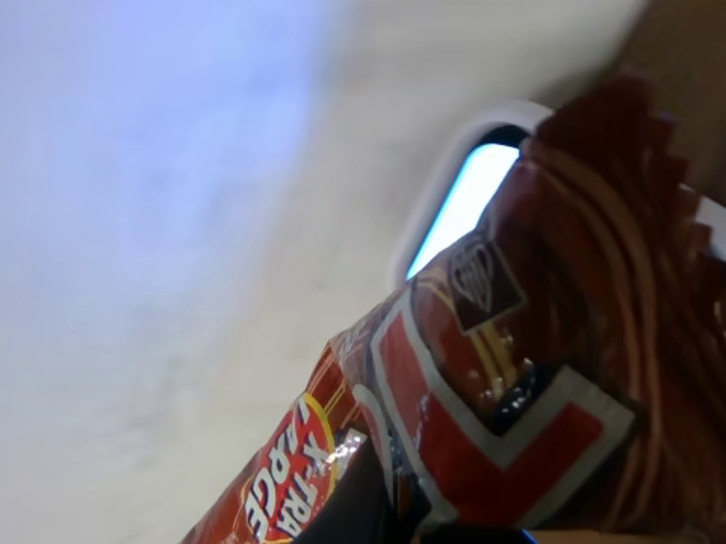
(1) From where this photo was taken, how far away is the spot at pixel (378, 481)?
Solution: 6.9 centimetres.
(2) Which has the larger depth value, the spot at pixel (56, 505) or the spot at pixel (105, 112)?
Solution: The spot at pixel (56, 505).
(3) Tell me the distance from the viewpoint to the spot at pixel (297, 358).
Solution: 26.2 centimetres.
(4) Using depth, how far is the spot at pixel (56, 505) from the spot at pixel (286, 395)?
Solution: 12.8 centimetres.
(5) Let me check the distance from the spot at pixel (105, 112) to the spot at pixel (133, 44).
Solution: 2.4 centimetres.
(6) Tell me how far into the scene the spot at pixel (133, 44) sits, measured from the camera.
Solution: 15.7 centimetres.
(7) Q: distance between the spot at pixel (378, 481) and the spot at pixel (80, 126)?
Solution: 15.5 centimetres.
